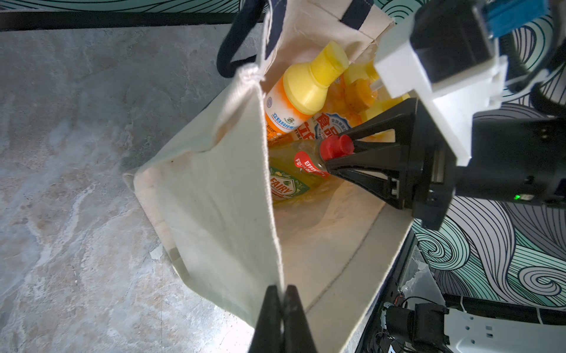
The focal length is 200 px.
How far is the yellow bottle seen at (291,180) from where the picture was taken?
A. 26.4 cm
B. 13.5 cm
A

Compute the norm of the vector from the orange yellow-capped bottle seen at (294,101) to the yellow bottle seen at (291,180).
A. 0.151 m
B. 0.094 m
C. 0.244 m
B

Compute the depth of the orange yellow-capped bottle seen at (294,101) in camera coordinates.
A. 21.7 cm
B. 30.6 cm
A

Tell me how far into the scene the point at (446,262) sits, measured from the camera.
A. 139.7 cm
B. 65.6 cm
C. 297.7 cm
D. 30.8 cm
B

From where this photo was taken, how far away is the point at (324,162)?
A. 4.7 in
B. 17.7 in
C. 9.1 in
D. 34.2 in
C

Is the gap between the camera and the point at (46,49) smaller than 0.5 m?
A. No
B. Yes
B

